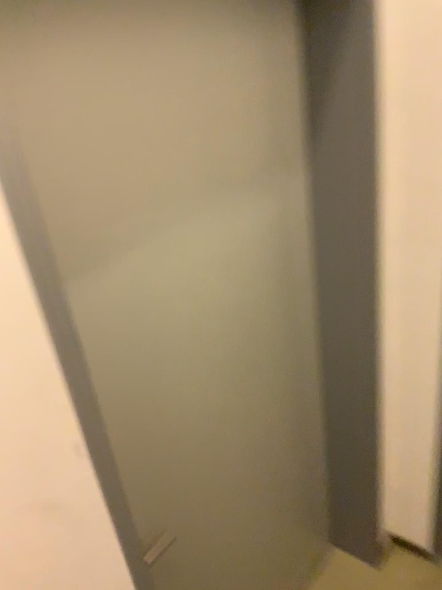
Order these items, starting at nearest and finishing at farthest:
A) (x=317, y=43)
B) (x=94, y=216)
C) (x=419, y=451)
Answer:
(x=94, y=216) → (x=317, y=43) → (x=419, y=451)

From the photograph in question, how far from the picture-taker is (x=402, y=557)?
1.95 meters

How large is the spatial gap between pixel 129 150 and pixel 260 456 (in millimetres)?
891

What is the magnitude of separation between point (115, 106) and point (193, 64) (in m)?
0.23

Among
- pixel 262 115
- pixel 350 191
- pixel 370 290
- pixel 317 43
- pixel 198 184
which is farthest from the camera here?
pixel 370 290

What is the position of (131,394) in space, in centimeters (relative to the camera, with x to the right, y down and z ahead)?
(-18, 22, 102)

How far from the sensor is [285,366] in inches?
53.2

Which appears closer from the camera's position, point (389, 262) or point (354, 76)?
point (354, 76)

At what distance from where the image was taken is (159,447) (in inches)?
43.3

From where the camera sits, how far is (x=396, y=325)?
152cm

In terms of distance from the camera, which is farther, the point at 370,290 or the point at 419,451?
the point at 419,451

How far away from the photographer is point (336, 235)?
4.69ft

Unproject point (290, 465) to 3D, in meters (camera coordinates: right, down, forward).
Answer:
(0.22, 0.55, 1.55)

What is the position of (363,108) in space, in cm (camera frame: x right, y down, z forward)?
(38, -48, 131)

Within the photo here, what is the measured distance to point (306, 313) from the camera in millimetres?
1528

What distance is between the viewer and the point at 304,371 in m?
1.64

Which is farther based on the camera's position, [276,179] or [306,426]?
[306,426]

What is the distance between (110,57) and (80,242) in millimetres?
318

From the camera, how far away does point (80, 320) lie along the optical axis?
0.94 meters

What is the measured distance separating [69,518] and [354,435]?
123cm

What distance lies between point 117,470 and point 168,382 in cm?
21

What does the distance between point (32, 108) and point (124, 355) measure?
0.48 meters

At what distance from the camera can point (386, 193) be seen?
137cm
